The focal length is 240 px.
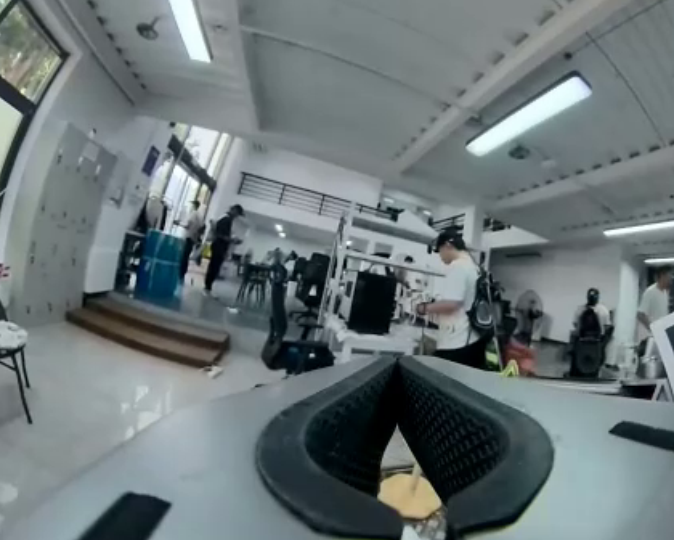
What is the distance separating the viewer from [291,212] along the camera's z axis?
193.00 inches

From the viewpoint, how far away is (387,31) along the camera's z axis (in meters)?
1.157

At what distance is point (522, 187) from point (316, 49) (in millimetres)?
3104

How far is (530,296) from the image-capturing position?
10.543 feet

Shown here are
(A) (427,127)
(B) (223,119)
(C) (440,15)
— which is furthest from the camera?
(B) (223,119)

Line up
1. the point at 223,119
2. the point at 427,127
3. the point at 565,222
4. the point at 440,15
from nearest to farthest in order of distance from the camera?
the point at 440,15 < the point at 427,127 < the point at 223,119 < the point at 565,222

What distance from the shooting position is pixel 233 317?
3.290m

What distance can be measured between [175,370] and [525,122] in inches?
134.39

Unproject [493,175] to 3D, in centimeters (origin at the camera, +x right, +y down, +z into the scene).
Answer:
(203.8, -122.4, 260.5)

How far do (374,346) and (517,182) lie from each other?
288.8cm

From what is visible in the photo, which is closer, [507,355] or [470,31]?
[470,31]

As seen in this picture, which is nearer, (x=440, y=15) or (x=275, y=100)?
(x=440, y=15)

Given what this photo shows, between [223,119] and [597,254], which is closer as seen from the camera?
[223,119]

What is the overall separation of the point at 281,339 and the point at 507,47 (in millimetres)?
2707

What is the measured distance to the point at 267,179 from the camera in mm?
4779

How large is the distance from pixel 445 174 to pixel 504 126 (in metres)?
1.684

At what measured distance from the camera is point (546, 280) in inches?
166.47

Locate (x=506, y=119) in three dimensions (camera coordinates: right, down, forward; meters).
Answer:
(1.199, -1.087, 1.275)

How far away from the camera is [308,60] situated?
1604 millimetres

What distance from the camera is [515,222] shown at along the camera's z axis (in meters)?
3.400

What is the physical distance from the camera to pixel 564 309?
3.859 m

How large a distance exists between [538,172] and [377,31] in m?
2.486

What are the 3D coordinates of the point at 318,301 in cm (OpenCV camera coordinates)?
(-26.8, 44.9, 353.8)
